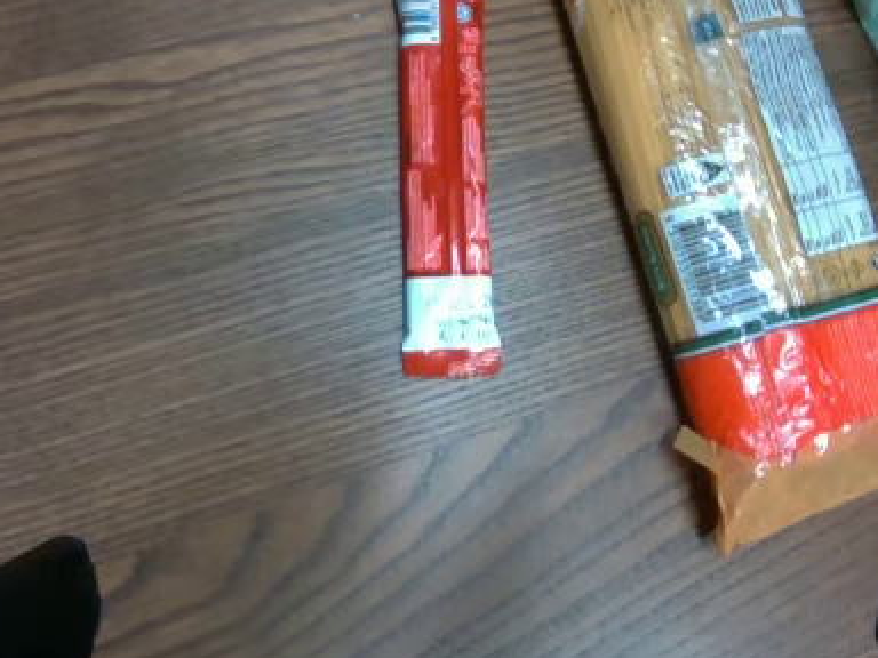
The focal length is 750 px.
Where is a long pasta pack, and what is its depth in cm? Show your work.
Location: (803, 382)
Edges: (634, 227), (851, 157)
Size in pixels = sqrt((851 - 634)^2 + (227 - 157)^2) = 228 px
Physical size: about 7.9 cm
Depth = focal length * physical size / size in pixels = 750 * 7.9 / 228 = 26.0 cm
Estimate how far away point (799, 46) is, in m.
0.256
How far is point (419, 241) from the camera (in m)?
0.255
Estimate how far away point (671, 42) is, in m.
0.252
